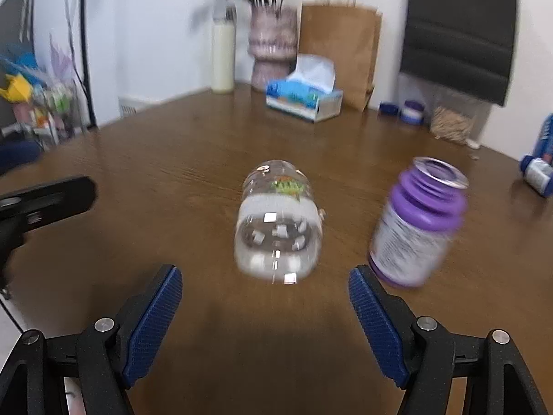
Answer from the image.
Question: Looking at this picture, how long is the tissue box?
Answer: 6.4 inches

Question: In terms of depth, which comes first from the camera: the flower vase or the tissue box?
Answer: the tissue box

